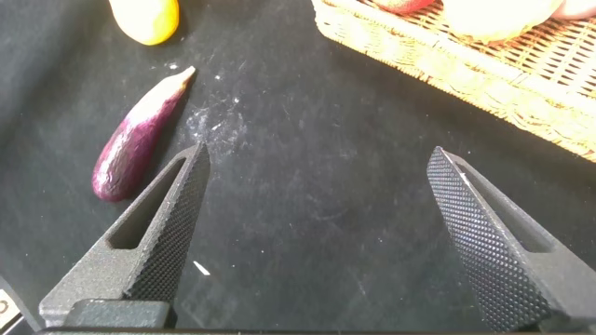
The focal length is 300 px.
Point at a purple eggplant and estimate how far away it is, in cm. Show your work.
Pixel: (141, 135)
Endpoints: (105, 199), (166, 77)
Size in the image = √((166 - 105)² + (199 - 77)²) = 136 px
Real size ≈ 14.9 cm
Distance = focal length × real size / size in the image = 300 × 14.9 / 136 = 32.9 cm
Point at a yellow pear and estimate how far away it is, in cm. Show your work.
Pixel: (145, 19)
Endpoints: (116, 22), (179, 22)
Size in the image = 179 - 116 = 63 px
Real size ≈ 6.7 cm
Distance = focal length × real size / size in the image = 300 × 6.7 / 63 = 31.9 cm
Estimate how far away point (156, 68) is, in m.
0.367
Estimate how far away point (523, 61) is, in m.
0.241
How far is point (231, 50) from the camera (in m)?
0.337
